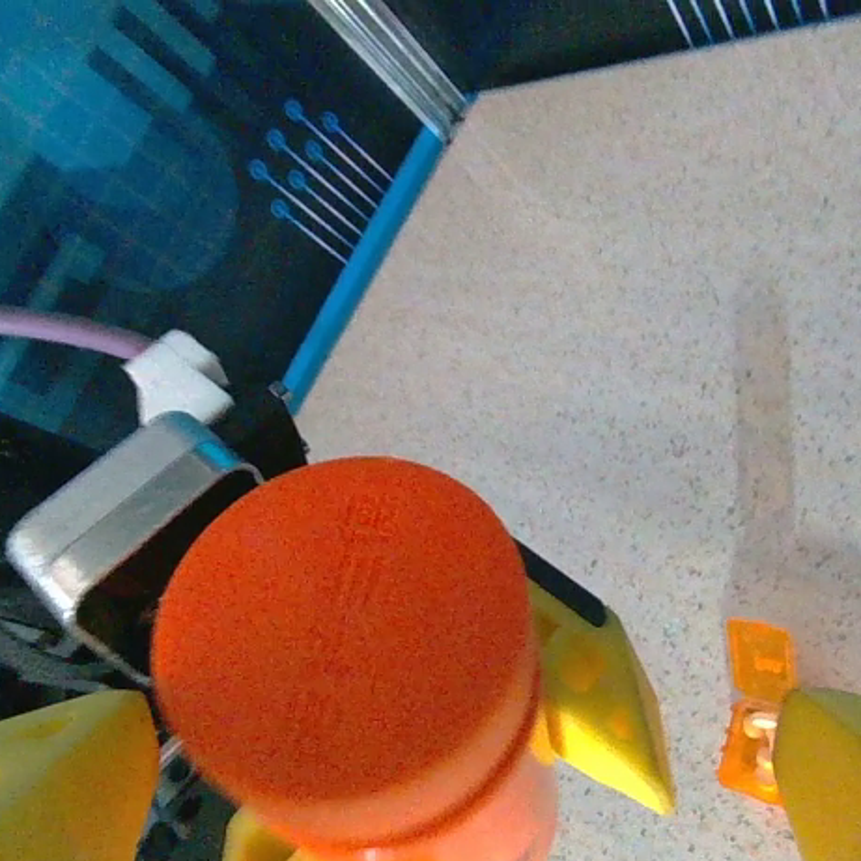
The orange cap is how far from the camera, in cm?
About 8.5 centimetres.
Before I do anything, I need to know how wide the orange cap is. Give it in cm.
Maybe 4.4 centimetres.
